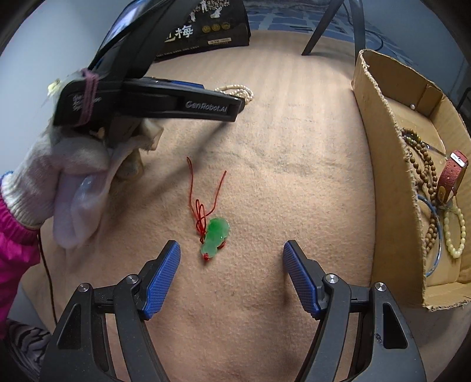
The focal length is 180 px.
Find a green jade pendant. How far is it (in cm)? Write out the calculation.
Position in the image: (218, 227)
Endpoints: (205, 235), (224, 240)
Apparent span = √((224 - 205)² + (240 - 235)²) = 20 px
True span ≈ 1.5 cm
Depth = focal length × true span / apparent span = 180 × 1.5 / 20 = 13.5 cm
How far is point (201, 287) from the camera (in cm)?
12.2
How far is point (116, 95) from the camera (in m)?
0.071
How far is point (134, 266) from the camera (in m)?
0.137
